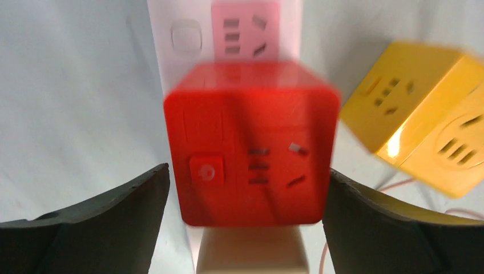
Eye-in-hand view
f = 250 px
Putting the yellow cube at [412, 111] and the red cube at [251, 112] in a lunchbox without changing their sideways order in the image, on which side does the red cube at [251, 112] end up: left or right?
left
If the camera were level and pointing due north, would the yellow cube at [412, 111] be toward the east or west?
east
